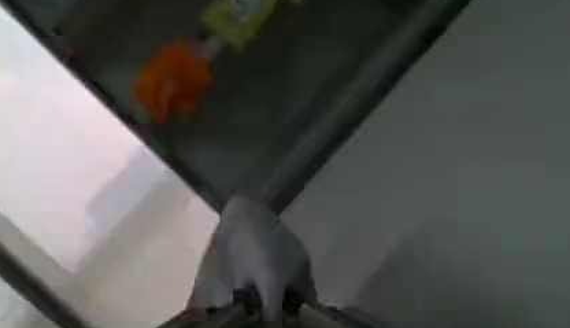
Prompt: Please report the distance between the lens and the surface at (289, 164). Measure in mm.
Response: 1174

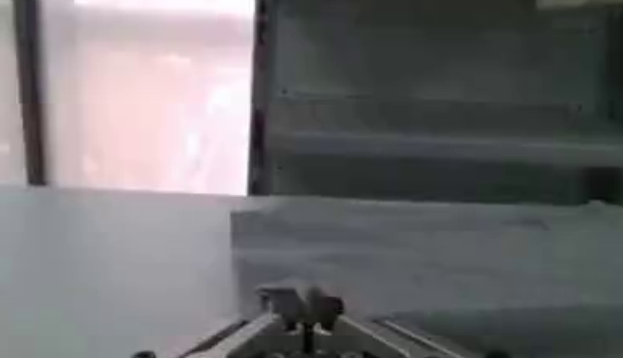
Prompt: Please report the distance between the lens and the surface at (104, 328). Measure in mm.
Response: 296

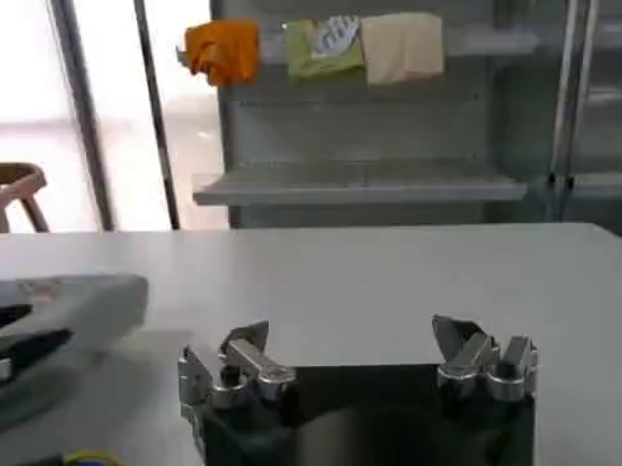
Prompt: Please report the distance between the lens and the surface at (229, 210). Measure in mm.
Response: 1555

